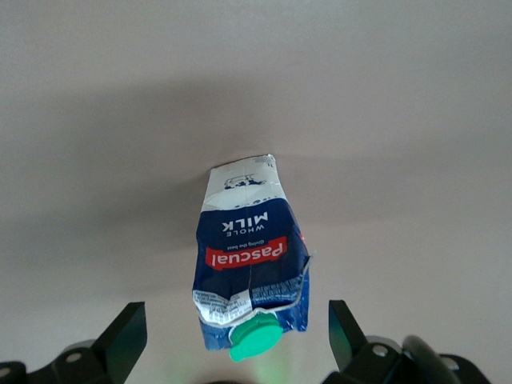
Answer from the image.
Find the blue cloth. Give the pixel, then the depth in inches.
I can't tell, because I don't see any blue cloth.

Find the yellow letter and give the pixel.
The camera can't see the yellow letter from here.

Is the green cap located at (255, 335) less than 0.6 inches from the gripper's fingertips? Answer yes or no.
no

